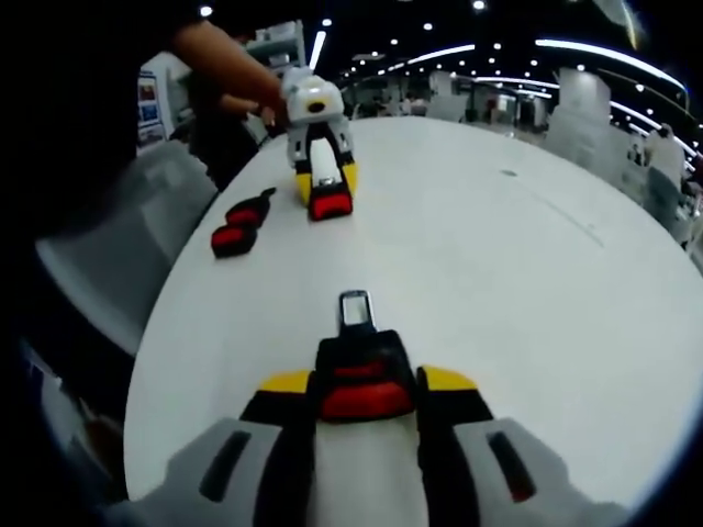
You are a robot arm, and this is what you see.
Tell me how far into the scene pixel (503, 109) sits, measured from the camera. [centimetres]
377.6 cm.
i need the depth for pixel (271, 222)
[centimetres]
29.2 cm.
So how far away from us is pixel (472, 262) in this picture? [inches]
7.8 in.
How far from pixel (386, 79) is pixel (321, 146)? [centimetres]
599.1 cm.
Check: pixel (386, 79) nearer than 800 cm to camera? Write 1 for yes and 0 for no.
1
